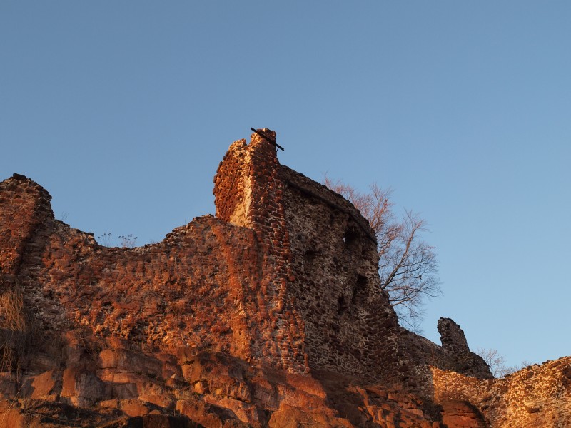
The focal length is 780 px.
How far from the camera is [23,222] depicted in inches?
567

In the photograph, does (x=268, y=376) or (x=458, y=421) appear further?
(x=458, y=421)

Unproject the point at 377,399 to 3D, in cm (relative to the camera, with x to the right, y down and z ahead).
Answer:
(181, 365, 1545)

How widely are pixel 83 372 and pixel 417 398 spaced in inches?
299

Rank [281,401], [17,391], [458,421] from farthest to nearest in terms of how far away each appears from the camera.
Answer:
[458,421], [281,401], [17,391]

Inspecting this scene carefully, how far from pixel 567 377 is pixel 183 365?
329 inches

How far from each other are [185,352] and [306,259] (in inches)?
206

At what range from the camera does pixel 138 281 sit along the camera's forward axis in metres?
14.9

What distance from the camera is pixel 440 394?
17922mm

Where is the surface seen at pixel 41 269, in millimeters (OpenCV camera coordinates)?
(-4429, 1018, 14258)

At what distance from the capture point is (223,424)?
9789mm

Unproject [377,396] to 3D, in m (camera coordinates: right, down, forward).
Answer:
(1.82, 3.63, 15.56)

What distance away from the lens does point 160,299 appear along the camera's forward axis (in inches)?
586

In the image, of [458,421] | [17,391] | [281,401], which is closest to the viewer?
[17,391]

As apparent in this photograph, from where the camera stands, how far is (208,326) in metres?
15.0

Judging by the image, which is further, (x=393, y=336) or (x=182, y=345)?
(x=393, y=336)

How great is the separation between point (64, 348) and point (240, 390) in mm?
2985

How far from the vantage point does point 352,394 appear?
49.4 ft

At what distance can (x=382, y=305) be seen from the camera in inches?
749

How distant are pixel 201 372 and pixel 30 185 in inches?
199

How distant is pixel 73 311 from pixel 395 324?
7.95 metres

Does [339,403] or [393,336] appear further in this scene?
[393,336]

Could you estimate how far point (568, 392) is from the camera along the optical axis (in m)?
16.4
